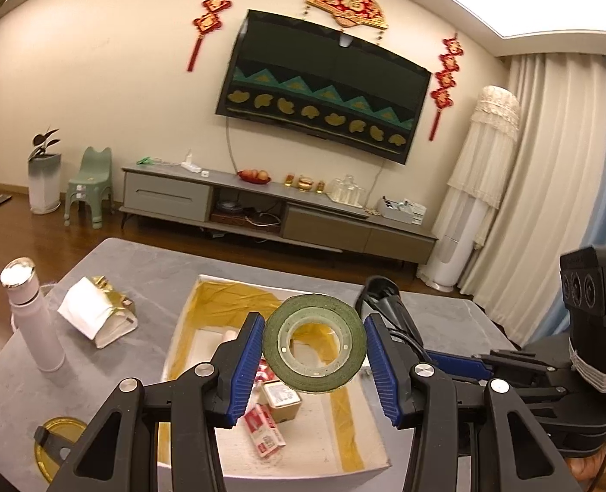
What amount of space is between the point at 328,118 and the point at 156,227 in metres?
1.439

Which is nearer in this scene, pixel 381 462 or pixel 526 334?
pixel 381 462

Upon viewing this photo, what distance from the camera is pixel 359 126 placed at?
5.562 ft

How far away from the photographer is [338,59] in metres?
1.469

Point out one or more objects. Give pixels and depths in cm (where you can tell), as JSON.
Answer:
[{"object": "pink bottle", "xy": [34, 314]}, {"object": "red-and-white packet", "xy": [265, 430], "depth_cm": 27.2}, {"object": "white box", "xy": [359, 473], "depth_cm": 17.1}, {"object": "small carton", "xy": [281, 398], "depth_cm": 31.1}]

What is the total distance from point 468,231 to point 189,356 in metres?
2.061

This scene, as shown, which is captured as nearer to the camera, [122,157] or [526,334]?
[526,334]

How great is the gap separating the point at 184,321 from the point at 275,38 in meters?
1.802

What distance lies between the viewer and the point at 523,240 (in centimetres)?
149.7

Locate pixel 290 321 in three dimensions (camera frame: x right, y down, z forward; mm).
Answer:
(-6, 35, 121)

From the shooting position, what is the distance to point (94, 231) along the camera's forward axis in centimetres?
142.1

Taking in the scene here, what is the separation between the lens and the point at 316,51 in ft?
4.691

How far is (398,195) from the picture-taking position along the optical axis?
81.59 inches

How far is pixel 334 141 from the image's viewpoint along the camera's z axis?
1.735m

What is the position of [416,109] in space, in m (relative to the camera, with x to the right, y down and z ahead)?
(0.842, -1.034, 1.667)

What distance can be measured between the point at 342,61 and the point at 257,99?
64.1 cm

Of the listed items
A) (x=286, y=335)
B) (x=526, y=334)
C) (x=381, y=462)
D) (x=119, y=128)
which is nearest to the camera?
(x=286, y=335)

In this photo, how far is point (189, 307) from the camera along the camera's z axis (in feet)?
1.160
